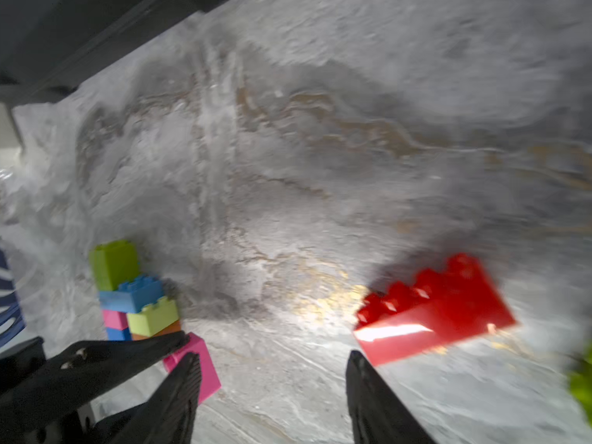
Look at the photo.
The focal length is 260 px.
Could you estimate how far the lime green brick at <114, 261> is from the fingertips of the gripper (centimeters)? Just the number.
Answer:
22.6
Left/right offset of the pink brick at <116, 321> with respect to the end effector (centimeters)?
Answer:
left 16.0
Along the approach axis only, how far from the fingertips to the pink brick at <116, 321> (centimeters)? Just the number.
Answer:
12.6
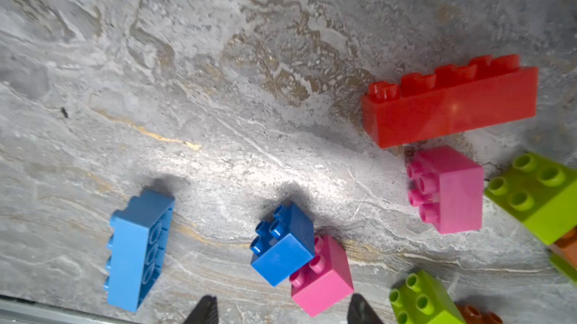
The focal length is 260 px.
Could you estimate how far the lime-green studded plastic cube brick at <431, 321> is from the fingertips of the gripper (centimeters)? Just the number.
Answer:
10.5
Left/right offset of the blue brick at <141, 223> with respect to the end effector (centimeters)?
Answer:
left 8.0
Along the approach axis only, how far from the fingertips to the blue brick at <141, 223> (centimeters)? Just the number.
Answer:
5.2
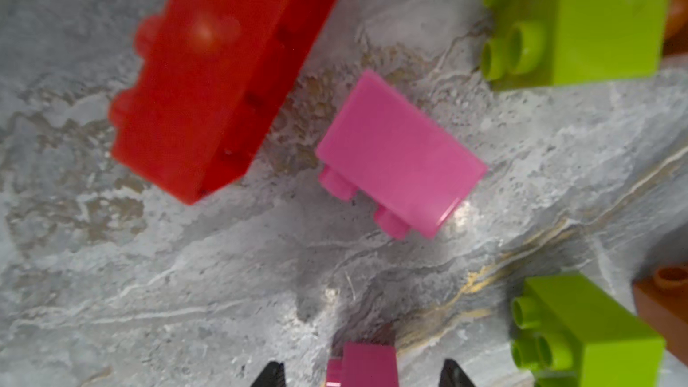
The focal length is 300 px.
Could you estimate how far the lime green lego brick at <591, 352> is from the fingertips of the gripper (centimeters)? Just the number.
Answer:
6.3
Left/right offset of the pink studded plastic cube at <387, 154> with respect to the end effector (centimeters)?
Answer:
right 0.4
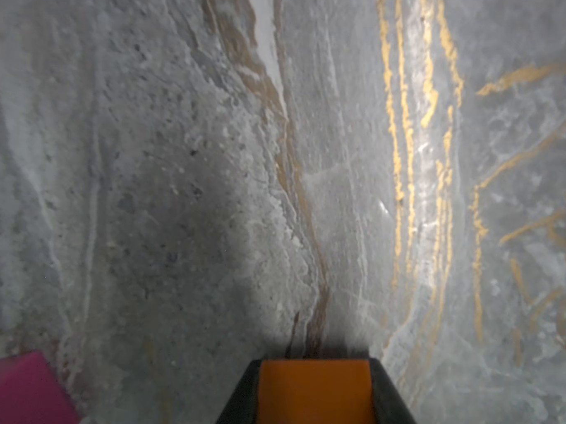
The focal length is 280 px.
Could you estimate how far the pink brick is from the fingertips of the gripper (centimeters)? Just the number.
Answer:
8.9
